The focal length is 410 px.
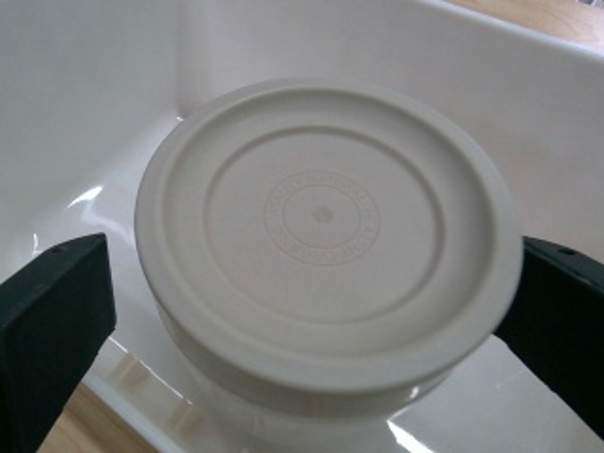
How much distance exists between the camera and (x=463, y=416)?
149mm

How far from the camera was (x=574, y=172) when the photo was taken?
0.142 metres

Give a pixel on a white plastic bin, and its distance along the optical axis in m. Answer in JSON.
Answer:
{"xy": [55, 85], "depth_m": 0.152}

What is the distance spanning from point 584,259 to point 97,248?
0.093 m

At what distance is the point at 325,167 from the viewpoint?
9.8 cm

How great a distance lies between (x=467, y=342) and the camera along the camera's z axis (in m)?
0.071

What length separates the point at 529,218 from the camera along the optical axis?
160mm

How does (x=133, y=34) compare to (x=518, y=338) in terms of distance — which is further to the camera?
(x=133, y=34)

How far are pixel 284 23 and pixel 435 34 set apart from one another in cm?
6.1

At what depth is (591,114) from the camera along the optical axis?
0.130 meters

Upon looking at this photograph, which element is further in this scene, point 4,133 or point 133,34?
point 133,34

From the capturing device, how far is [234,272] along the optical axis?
0.080 metres

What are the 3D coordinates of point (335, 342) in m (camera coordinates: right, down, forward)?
(0.006, 0.020, 0.072)

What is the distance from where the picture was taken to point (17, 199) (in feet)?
0.525

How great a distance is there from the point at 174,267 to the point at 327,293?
2.9 centimetres

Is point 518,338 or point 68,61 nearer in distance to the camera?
point 518,338

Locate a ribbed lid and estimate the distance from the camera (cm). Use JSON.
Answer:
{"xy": [321, 218], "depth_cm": 9.0}

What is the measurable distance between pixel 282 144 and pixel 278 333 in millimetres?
48

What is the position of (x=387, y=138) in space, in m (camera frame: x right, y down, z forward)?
(0.021, -0.021, 0.102)
